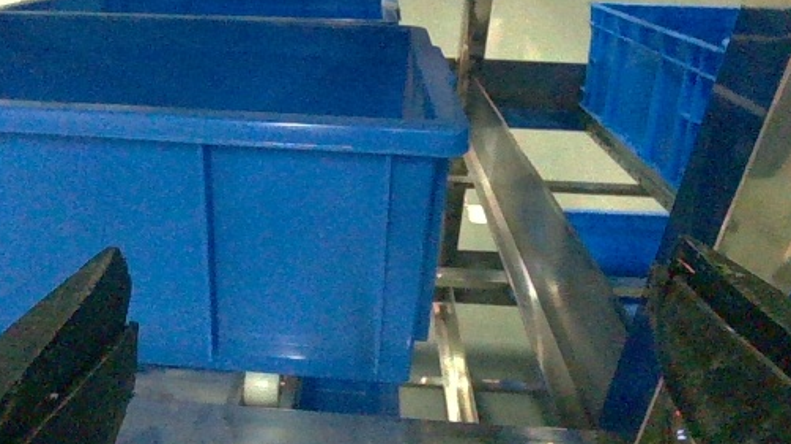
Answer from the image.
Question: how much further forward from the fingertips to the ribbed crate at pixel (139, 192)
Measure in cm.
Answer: 21.0 cm

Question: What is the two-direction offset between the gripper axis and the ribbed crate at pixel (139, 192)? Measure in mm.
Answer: left by 119 mm / down by 139 mm

